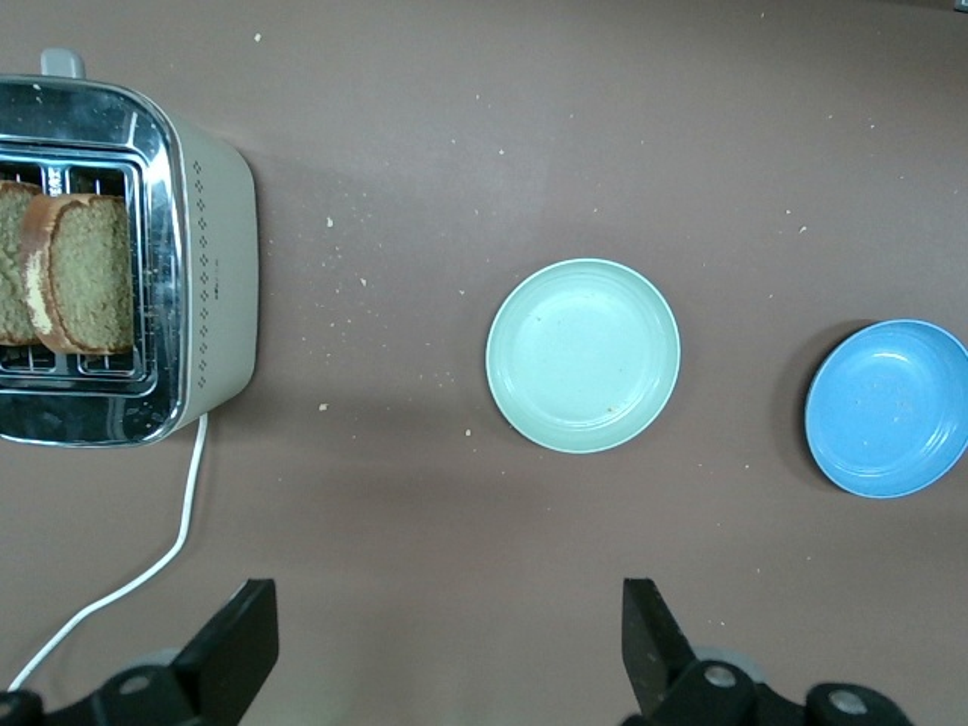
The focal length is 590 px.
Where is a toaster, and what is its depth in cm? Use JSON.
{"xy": [76, 135], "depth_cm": 37.6}
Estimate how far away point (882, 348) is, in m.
0.624
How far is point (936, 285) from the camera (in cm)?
62.6
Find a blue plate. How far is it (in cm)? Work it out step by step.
Pixel: (888, 394)
Endpoints: (887, 322), (887, 496)
Size in pixels = 496 − 322 = 174 px
Real size ≈ 19.3 cm
Distance from the camera = focal length × real size ÷ size in pixels = 590 × 19.3 ÷ 174 = 65.4 cm
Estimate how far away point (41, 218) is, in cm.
34.6
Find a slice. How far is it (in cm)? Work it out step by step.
Pixel: (76, 245)
Endpoints: (72, 195), (80, 352)
Size in pixels = √((80 − 72)² + (352 − 195)²) = 157 px
Real size ≈ 9.9 cm
Distance from the camera = focal length × real size ÷ size in pixels = 590 × 9.9 ÷ 157 = 37.2 cm
